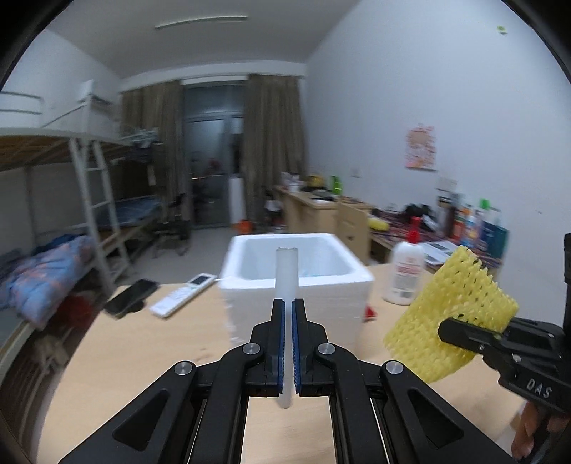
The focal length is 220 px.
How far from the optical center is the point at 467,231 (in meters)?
0.826

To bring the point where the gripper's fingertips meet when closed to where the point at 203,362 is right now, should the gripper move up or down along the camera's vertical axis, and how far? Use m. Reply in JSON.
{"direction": "down", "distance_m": 0.146}

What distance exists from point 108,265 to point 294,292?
2.386 m

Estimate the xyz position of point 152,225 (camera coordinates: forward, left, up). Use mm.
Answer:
(2918, 2078, 357)

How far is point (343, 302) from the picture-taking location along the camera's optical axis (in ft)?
0.788

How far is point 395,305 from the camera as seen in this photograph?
1.456 feet

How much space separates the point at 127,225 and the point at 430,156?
3.239 metres

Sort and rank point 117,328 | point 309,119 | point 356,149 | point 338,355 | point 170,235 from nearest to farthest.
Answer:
1. point 338,355
2. point 117,328
3. point 356,149
4. point 170,235
5. point 309,119

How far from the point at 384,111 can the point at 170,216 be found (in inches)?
118.11

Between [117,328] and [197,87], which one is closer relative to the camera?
[117,328]

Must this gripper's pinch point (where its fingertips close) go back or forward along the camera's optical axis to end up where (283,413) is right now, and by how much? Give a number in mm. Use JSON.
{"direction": "forward", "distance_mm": 93}

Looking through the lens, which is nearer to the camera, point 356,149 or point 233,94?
point 356,149

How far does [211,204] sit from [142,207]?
4.050 feet

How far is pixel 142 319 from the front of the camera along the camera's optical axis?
374 millimetres

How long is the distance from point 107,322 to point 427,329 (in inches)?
21.56

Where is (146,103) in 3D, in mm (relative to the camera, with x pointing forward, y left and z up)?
(2538, 2384, 2457)

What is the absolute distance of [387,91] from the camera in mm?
1323

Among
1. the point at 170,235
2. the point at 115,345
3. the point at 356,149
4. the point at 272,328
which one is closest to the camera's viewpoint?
the point at 272,328

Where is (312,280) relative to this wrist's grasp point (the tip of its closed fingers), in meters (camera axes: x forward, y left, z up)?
(0.103, -0.027, 0.000)

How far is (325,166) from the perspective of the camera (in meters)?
2.799

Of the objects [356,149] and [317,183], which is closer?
[356,149]

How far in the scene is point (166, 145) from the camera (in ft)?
9.508

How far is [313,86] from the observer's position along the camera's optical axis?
8.984ft

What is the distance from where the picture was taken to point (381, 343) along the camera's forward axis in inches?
13.34

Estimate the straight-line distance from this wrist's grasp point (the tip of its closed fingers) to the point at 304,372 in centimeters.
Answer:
6.2

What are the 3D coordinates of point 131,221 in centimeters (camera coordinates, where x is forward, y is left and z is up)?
(234.5, 203.6, 36.0)

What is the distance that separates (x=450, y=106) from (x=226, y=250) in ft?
9.119
